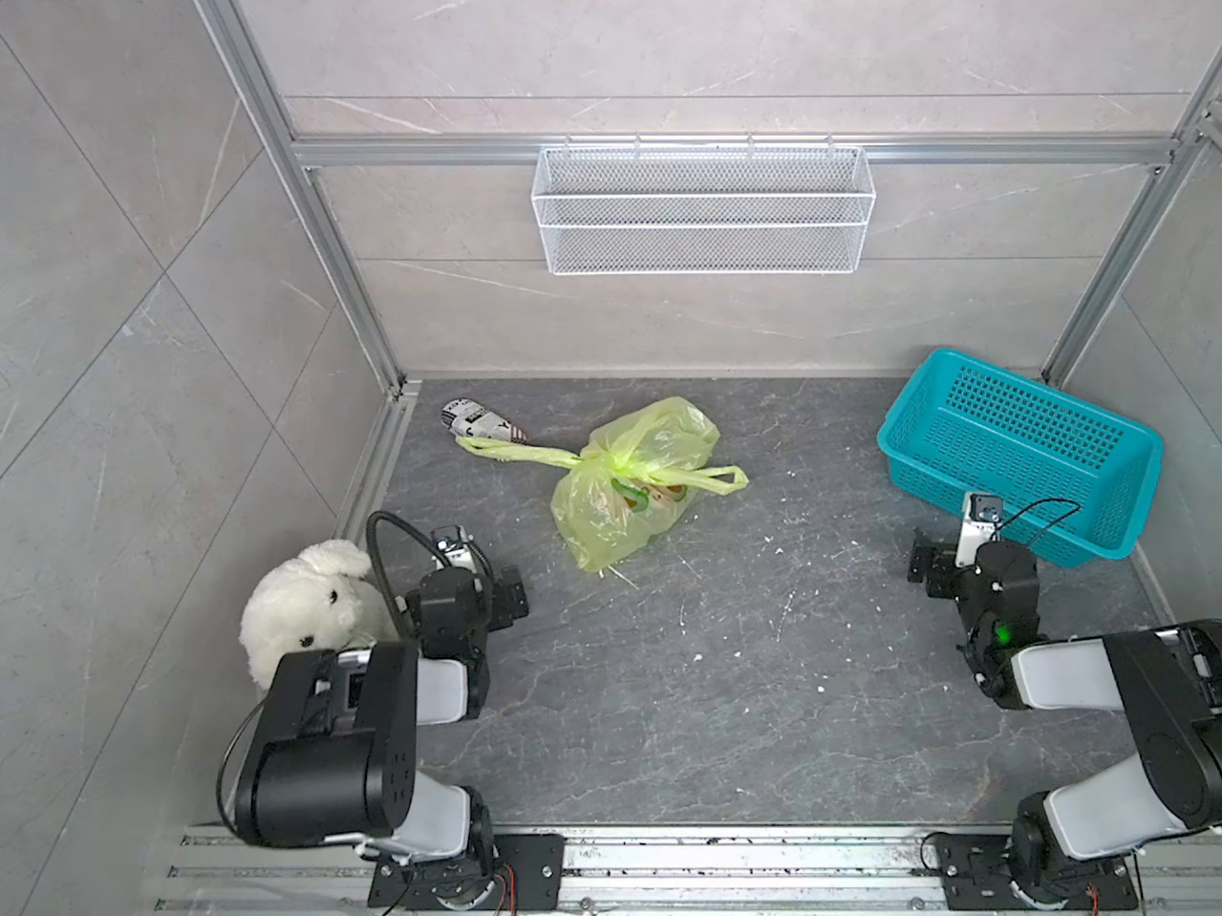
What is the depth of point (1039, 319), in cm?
118.2
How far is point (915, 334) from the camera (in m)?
1.203
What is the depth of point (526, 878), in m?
0.750
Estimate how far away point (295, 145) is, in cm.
92.0
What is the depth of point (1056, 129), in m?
0.933
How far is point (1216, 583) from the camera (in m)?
0.929
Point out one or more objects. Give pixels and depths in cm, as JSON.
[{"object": "white wire mesh basket", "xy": [789, 217], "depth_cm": 90.0}]
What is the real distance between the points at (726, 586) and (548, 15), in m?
0.753
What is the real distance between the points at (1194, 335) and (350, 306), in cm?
124.5
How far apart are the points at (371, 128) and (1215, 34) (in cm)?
106.3
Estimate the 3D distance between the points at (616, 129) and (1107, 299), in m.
0.807
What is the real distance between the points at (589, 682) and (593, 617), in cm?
8.9
